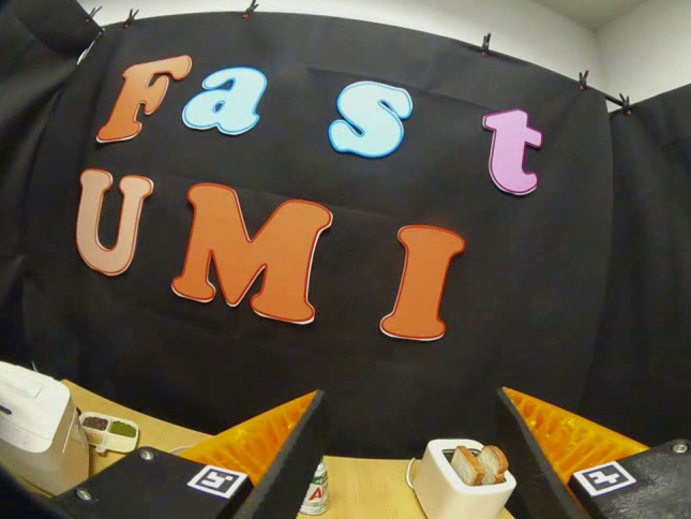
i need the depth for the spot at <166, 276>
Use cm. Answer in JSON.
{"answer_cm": 75.2}
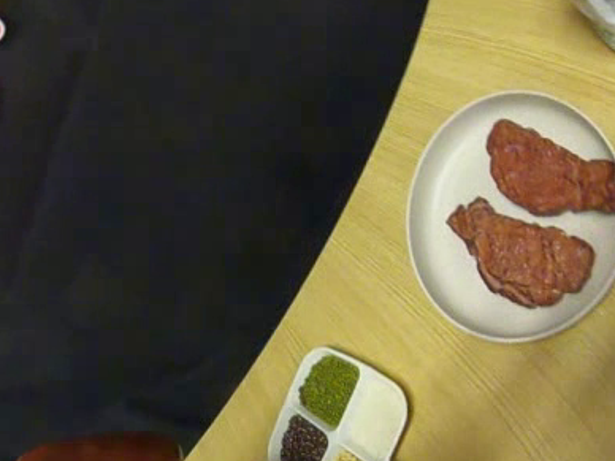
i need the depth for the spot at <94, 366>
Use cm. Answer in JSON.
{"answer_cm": 58.7}
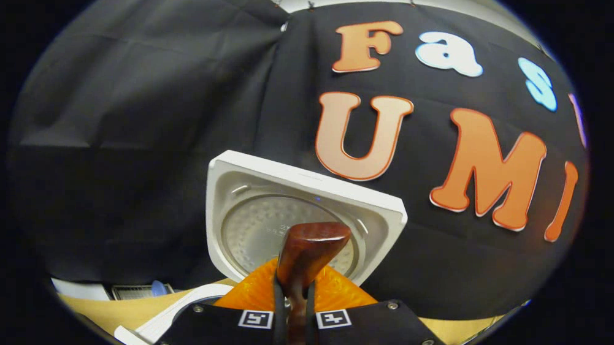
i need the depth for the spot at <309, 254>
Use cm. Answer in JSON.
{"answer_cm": 8.1}
